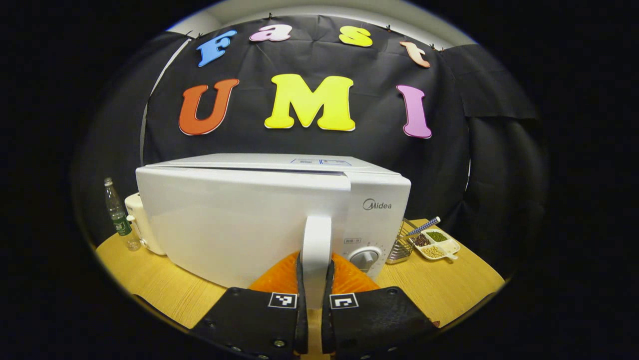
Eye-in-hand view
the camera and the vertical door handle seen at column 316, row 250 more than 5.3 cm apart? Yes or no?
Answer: Yes.
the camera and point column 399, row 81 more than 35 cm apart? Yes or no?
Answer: Yes.
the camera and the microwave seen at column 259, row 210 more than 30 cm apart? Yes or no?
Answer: No.
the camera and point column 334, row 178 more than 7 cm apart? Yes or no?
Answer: Yes.
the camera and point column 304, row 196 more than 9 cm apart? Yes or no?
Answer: Yes.
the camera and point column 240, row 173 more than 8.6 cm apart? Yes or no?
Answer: Yes.
